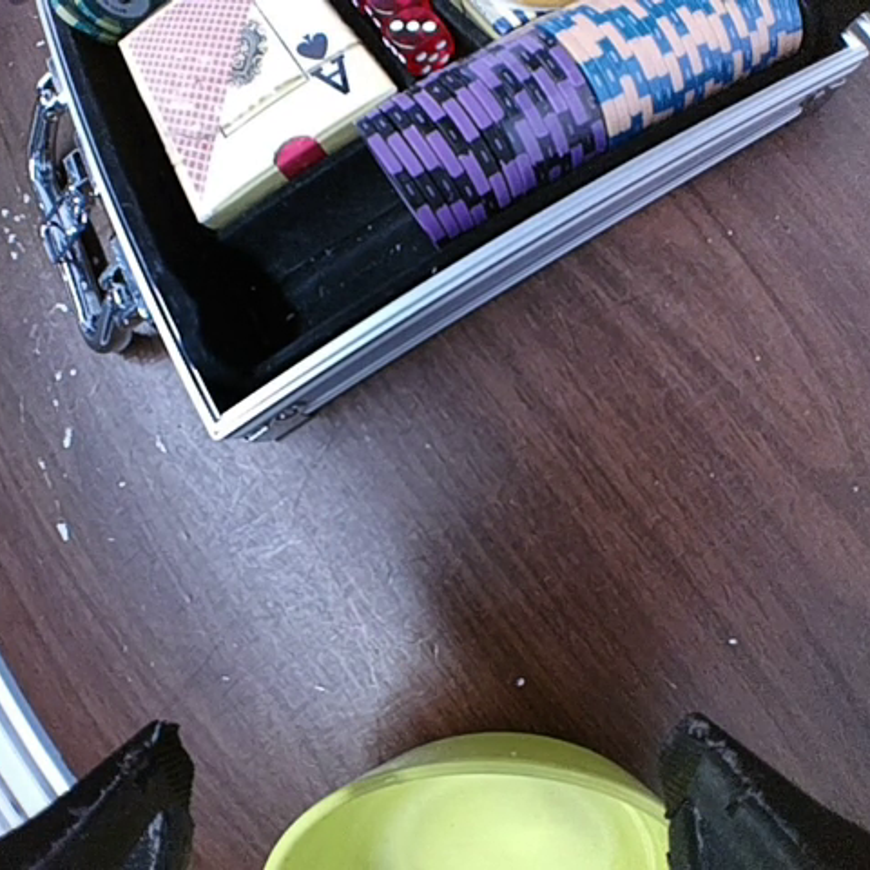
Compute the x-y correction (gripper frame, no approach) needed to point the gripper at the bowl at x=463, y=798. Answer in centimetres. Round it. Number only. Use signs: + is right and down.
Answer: 1, 7
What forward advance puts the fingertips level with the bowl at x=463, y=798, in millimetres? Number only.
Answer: 37
